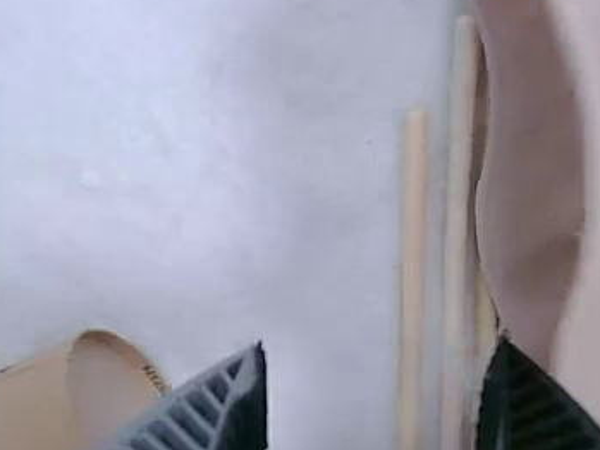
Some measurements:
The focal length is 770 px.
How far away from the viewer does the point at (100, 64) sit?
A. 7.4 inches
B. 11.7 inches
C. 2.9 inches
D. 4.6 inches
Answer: A
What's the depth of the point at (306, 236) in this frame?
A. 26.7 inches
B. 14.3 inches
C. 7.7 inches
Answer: C
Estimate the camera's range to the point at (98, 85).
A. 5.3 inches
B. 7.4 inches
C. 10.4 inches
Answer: B
